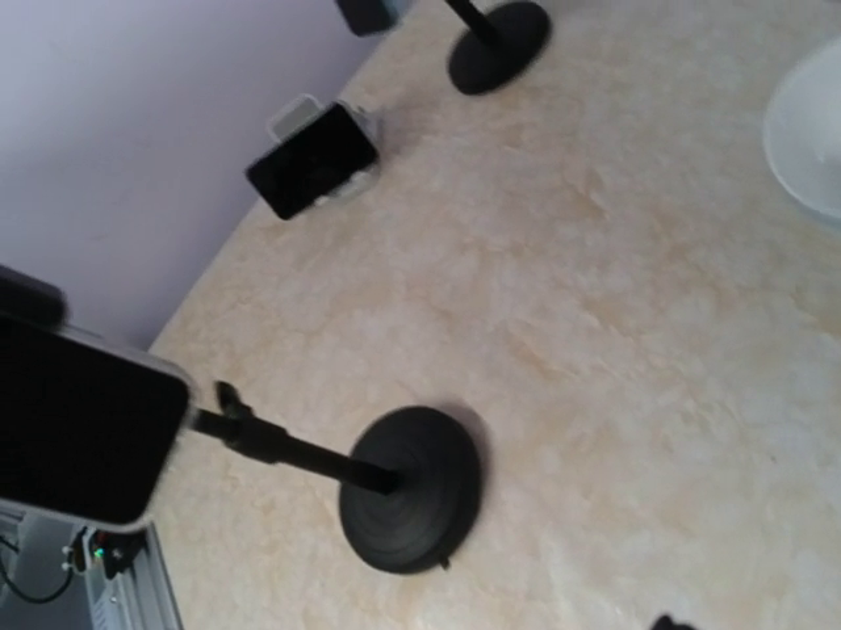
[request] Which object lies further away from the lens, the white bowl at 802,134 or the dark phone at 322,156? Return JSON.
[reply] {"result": "dark phone"}
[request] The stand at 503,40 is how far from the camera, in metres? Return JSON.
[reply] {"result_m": 0.601}
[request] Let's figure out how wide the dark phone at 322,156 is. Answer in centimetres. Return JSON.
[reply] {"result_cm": 6.6}
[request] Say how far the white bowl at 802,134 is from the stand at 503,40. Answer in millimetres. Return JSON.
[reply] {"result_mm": 347}
